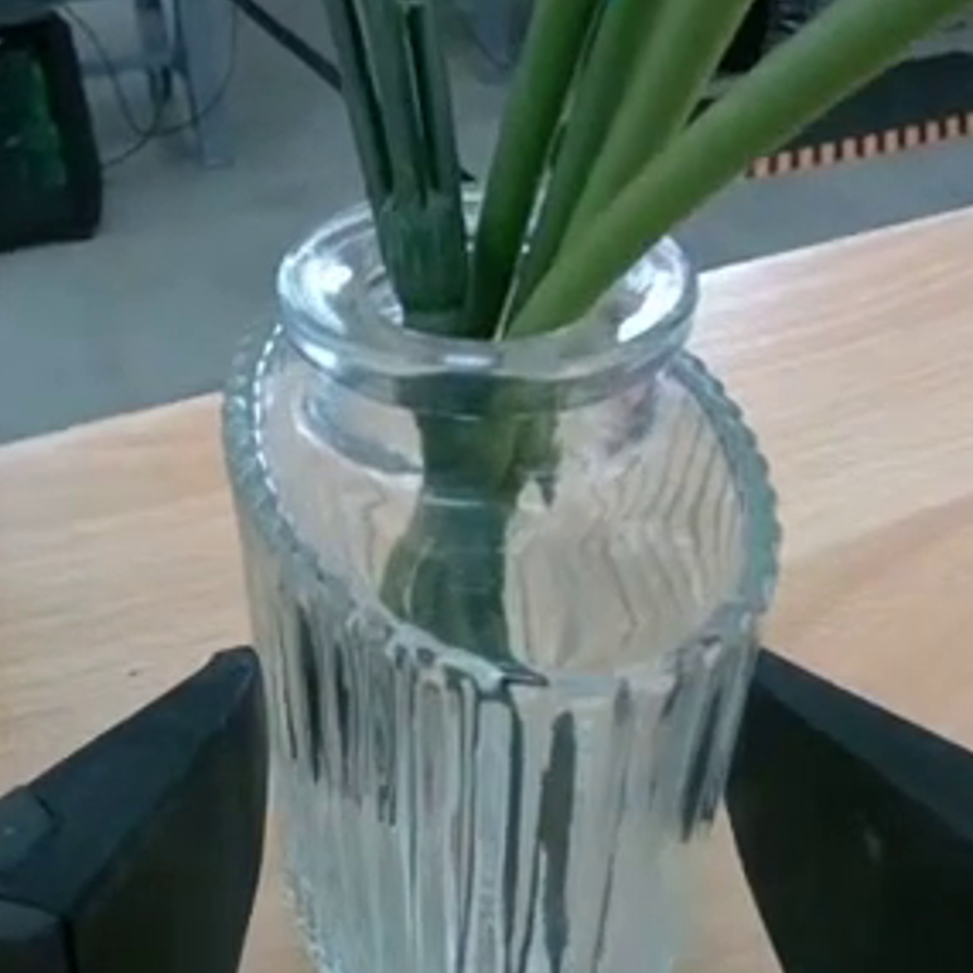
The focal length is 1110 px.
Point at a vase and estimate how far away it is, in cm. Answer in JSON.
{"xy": [506, 701], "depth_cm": 8.4}
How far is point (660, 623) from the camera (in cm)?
9.1
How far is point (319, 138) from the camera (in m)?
3.08
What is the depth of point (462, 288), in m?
0.09
